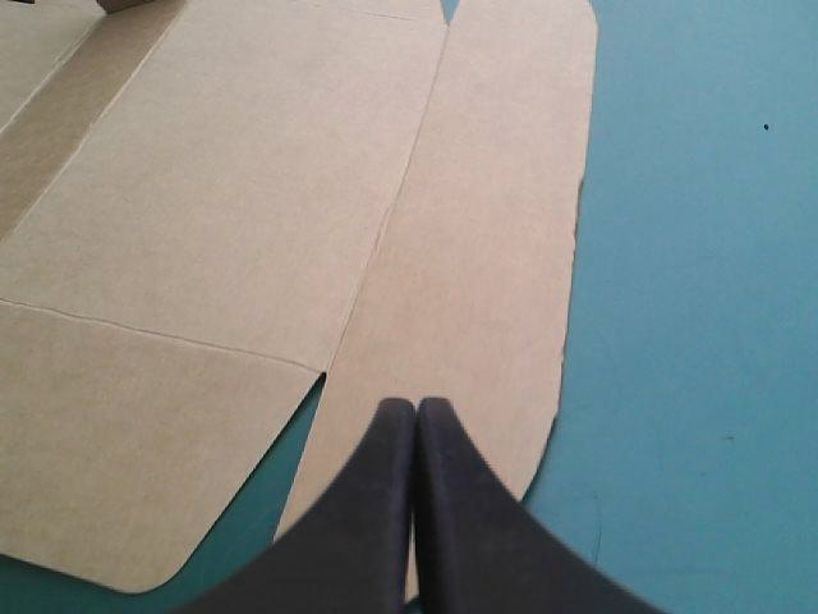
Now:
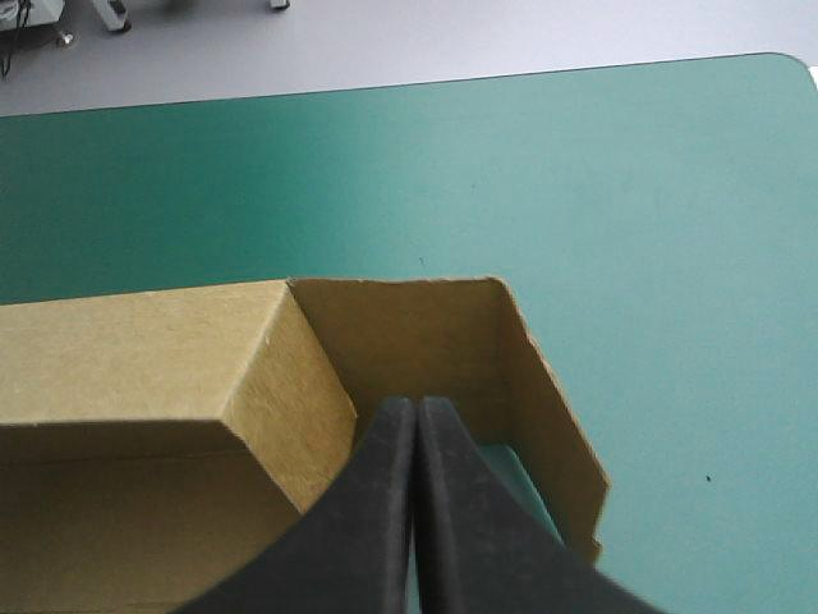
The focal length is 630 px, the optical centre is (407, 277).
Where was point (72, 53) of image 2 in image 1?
out of view
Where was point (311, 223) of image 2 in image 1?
out of view
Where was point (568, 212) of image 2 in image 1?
out of view
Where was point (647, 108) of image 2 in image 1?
out of view
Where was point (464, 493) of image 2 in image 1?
on the gripper
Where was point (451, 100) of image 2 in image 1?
out of view
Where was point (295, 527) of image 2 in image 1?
on the gripper
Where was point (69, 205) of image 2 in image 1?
out of view
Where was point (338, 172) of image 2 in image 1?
out of view
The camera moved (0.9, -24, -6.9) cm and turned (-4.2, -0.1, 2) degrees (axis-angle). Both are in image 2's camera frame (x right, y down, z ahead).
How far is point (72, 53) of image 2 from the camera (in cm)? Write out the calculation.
In image 1: out of view, so can't triangulate
Depth ≈ 119.8 cm
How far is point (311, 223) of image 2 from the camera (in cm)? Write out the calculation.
In image 1: out of view, so can't triangulate
Depth ≈ 56.5 cm
